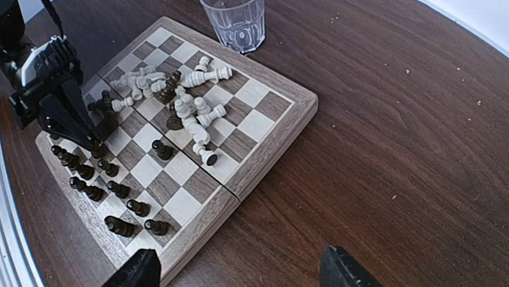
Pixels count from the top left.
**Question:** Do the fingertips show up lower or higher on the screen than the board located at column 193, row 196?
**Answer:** In the image, the fingertips appear lower than the board located at column 193, row 196.

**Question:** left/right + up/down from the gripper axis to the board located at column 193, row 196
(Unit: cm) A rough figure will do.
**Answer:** Shift 4 cm left and 11 cm down.

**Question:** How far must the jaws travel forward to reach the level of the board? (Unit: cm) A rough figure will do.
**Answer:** 16 cm ahead.

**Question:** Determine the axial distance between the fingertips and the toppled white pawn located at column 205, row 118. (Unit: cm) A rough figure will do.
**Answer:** Estimated 22 cm.

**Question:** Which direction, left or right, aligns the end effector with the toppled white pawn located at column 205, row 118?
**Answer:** That's left.

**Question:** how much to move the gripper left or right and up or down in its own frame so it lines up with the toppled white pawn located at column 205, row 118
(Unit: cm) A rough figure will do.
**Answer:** Go 3 cm left and 5 cm down.

